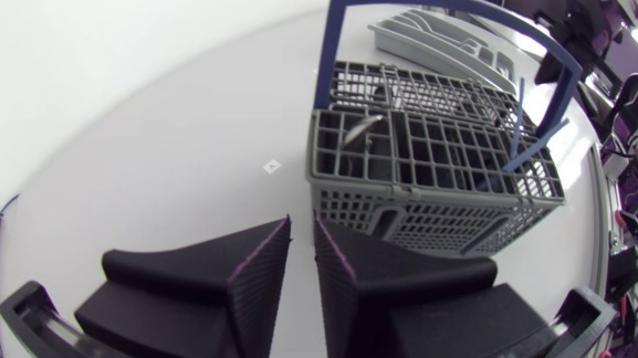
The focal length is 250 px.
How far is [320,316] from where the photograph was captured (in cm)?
20.2

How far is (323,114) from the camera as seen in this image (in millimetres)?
176

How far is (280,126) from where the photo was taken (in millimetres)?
342

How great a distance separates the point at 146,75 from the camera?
16.30 inches

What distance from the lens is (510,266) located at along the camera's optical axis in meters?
0.218

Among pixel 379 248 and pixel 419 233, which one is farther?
pixel 419 233

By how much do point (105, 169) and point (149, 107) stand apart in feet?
0.492

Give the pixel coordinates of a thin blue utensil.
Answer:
(516, 126)

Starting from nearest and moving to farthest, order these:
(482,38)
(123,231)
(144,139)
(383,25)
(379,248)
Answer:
(379,248) → (123,231) → (144,139) → (383,25) → (482,38)

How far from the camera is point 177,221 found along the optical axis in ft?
0.825

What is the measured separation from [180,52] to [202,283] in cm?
58.4

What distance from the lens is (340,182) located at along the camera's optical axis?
144mm

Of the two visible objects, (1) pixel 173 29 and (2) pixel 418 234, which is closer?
(2) pixel 418 234

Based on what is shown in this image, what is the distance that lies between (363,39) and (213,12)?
364 mm

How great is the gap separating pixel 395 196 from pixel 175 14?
0.545 metres

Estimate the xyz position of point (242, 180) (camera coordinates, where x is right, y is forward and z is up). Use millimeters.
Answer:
(-90, 288, -3)

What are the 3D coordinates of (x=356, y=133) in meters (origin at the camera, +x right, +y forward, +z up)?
(0.025, 0.161, 0.030)

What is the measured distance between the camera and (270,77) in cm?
42.0
